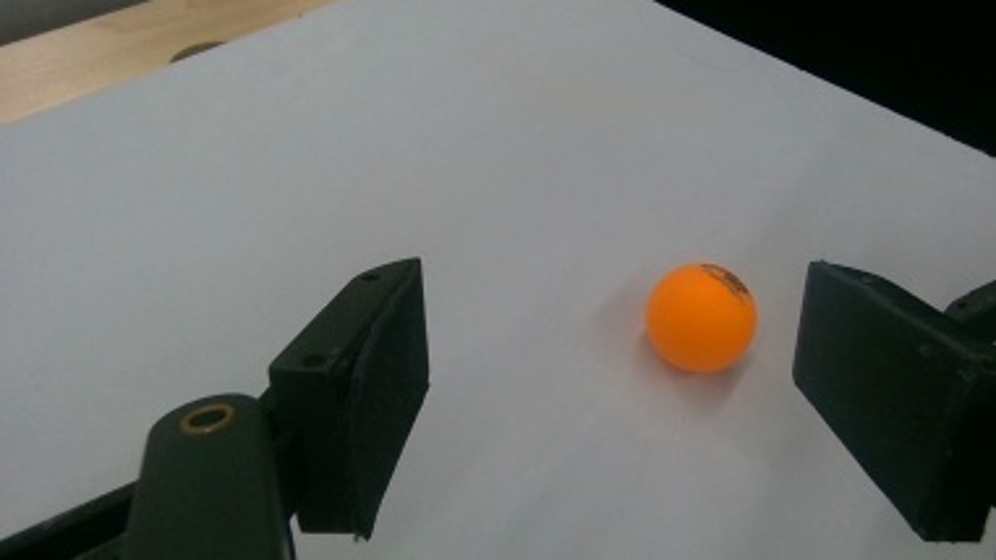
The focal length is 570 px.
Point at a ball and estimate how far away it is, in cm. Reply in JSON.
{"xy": [701, 320], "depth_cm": 19.4}
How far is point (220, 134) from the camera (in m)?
0.266
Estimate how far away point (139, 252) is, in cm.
22.1
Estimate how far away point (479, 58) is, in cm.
33.1
